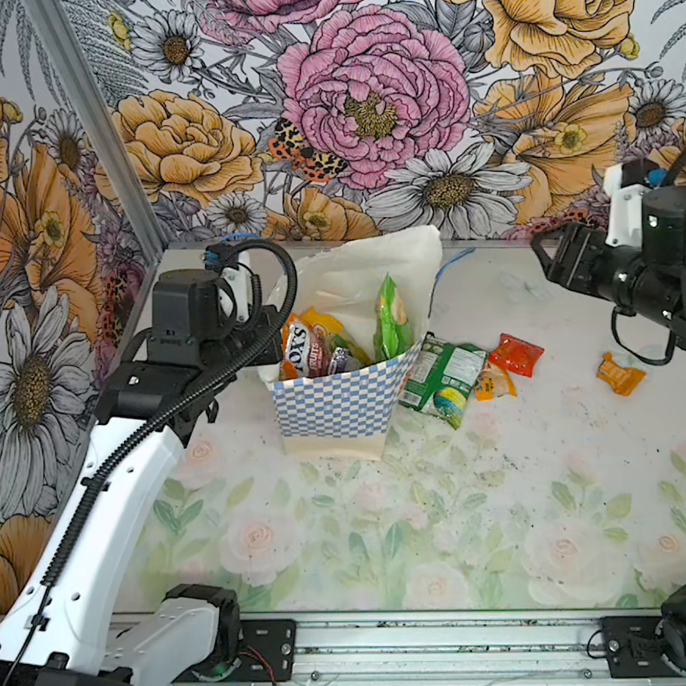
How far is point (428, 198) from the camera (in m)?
1.181
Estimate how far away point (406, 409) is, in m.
0.976
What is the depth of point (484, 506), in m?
0.881
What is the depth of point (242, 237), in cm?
125.1
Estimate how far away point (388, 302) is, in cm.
86.7
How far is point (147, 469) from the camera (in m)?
0.463
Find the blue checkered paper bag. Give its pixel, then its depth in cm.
(349, 414), 78.1 cm
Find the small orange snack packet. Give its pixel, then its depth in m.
(624, 382), 1.012 m
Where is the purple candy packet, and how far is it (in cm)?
(341, 361), 85.7 cm
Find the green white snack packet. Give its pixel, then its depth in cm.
(441, 378), 98.6 cm
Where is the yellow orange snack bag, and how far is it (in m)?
(320, 327), 0.964 m
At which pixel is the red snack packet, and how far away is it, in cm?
(513, 355), 101.5 cm
